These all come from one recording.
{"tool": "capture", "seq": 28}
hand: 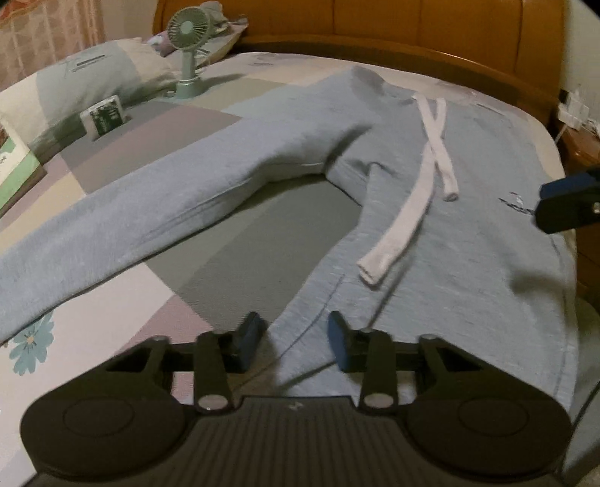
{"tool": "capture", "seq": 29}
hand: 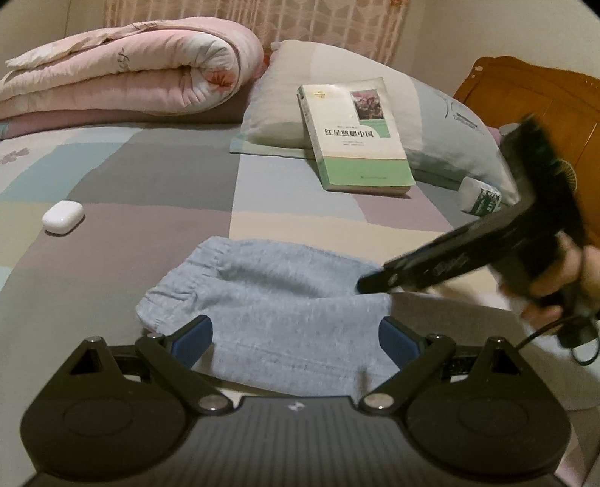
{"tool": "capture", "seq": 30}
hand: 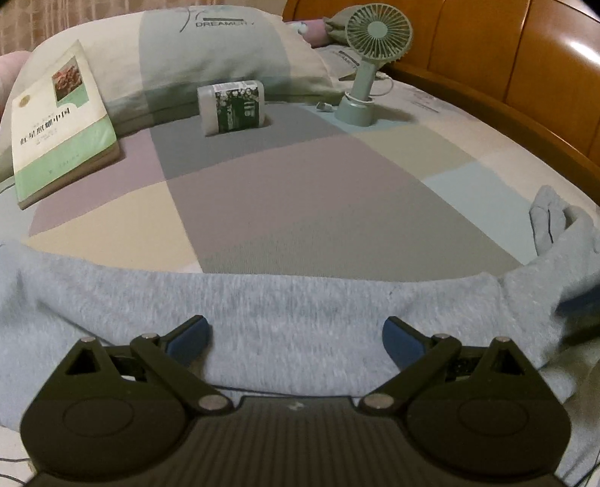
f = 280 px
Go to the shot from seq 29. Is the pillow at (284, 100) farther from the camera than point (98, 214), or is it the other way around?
pillow at (284, 100)
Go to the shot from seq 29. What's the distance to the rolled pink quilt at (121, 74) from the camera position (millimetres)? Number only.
466
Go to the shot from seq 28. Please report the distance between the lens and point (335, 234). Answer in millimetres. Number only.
206
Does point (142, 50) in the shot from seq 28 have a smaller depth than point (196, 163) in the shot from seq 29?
No.
